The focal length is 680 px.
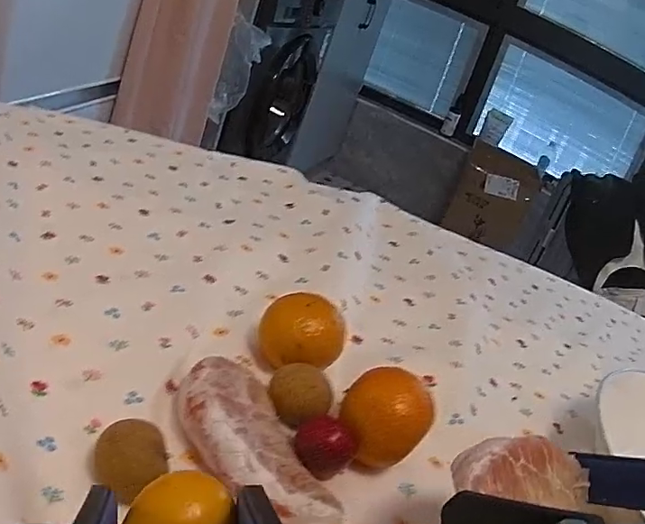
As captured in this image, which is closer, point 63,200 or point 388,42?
point 63,200

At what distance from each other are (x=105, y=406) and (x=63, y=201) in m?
0.17

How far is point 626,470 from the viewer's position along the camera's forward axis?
220mm

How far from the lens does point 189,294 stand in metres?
0.33

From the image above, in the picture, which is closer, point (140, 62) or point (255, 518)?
point (255, 518)

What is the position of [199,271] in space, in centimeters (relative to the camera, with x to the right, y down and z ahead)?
(-6.4, 0.5, 35.1)

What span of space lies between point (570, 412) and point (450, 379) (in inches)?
3.74

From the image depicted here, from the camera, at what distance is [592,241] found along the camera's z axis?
1229 mm

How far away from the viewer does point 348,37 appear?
231.3 cm

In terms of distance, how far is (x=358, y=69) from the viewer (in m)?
2.64

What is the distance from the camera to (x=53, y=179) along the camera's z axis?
1.256 ft

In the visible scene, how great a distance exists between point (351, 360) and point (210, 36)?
1.04m

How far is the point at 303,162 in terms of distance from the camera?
8.344 feet

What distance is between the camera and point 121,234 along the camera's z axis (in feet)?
1.18

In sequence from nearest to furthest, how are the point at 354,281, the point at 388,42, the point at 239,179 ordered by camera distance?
the point at 354,281 < the point at 239,179 < the point at 388,42

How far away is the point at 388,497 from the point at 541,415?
0.14 meters

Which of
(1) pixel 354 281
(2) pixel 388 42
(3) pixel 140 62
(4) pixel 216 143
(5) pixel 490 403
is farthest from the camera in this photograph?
(2) pixel 388 42

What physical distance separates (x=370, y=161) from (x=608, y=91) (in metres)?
1.11

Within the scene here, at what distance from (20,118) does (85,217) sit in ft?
0.48

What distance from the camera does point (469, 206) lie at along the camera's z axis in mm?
2566

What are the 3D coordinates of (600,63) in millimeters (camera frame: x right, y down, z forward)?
(1187, -838, 2566)

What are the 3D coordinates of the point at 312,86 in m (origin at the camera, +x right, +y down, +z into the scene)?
(-0.018, -0.576, 2.161)

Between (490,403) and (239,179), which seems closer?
(490,403)
